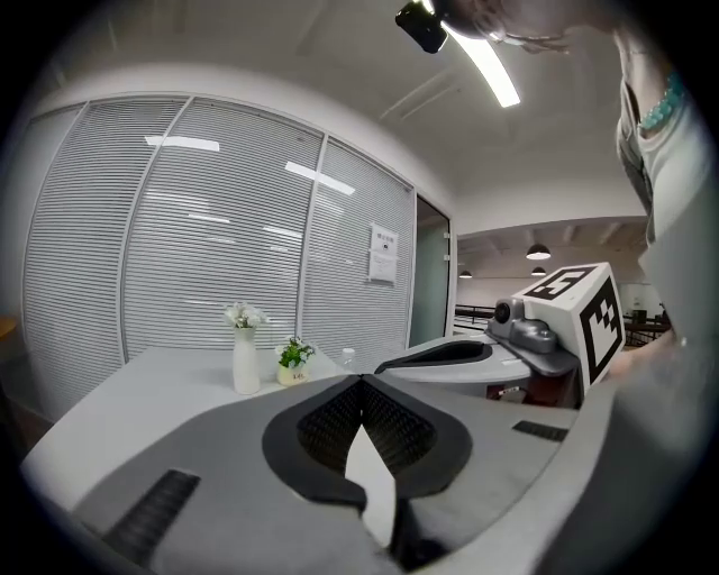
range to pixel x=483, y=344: 12.7 cm
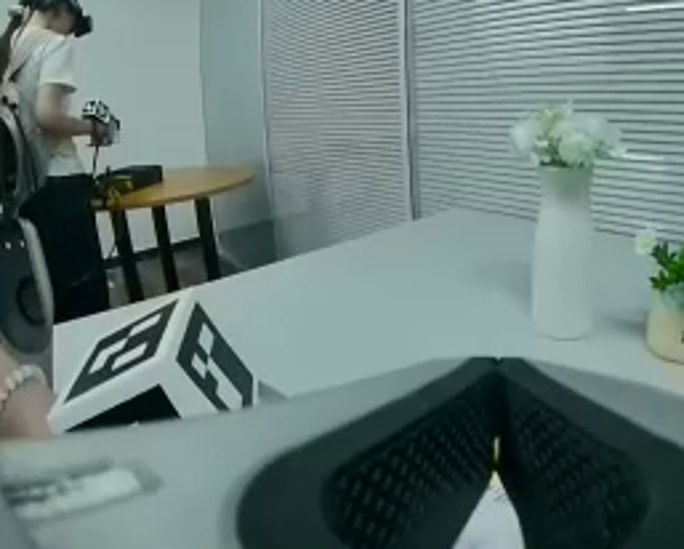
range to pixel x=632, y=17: 59.3 cm
